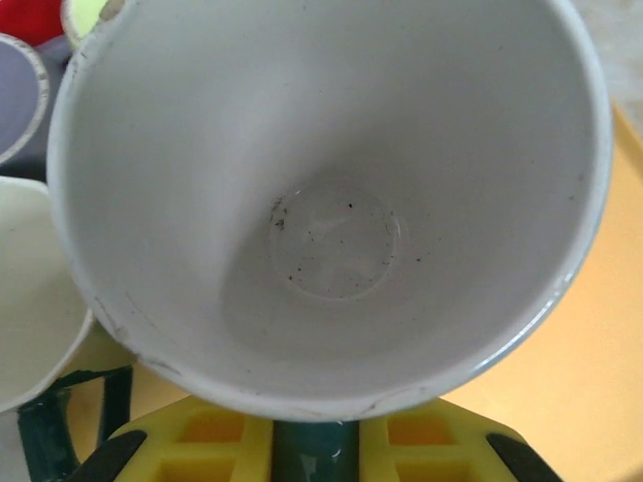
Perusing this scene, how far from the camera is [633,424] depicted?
22.6cm

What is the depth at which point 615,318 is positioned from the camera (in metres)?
0.239

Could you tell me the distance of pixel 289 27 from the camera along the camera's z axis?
0.088 metres

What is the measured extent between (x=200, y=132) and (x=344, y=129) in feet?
0.144

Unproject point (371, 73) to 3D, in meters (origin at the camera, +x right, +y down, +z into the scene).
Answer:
(0.012, -0.041, 0.100)

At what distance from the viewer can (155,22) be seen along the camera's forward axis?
7.1cm

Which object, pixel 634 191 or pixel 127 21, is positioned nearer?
pixel 127 21

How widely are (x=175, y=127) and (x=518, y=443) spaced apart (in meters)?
0.087

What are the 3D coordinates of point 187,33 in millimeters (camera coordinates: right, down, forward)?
(-26, -40, 77)

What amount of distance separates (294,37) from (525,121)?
5.2 cm

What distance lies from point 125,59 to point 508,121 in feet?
0.232

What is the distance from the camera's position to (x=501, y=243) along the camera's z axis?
78 millimetres

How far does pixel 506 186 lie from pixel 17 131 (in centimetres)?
19.9

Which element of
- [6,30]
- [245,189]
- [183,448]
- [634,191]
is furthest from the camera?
[634,191]

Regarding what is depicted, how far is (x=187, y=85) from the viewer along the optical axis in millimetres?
86

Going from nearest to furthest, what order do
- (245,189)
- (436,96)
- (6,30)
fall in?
(436,96), (245,189), (6,30)

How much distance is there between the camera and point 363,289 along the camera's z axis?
0.437ft

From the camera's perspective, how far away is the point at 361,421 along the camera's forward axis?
6.7 centimetres

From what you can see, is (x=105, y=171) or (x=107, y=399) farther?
(x=107, y=399)

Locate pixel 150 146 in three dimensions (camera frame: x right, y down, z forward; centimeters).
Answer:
(-3.5, -1.9, 8.2)

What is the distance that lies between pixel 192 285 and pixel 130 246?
18mm

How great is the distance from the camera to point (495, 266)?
0.250 feet
